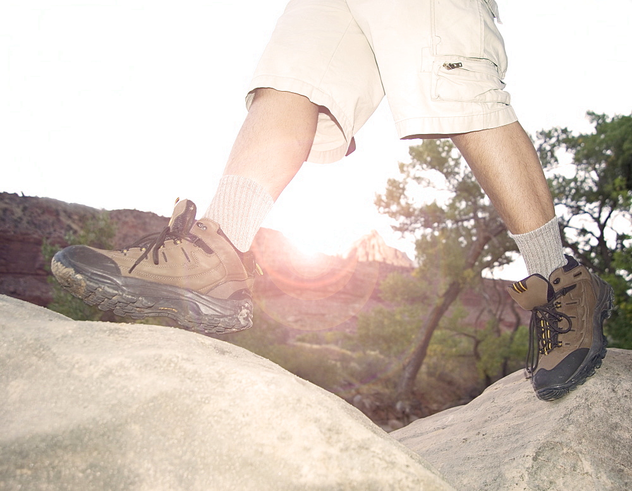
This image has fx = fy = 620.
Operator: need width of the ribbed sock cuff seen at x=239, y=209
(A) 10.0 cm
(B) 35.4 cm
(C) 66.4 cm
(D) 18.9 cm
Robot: A
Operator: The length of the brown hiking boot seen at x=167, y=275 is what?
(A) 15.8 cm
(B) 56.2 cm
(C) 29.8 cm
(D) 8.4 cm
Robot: C
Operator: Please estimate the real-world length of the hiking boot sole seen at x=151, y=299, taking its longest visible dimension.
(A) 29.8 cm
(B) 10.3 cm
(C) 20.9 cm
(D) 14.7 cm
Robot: A
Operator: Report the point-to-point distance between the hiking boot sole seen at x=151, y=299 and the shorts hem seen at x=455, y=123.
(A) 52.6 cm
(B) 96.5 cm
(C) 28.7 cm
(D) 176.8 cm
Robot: A
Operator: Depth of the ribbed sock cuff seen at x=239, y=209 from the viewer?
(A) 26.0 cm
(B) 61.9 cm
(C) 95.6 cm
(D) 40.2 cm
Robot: C
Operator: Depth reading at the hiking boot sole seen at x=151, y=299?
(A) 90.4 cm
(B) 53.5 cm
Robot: A
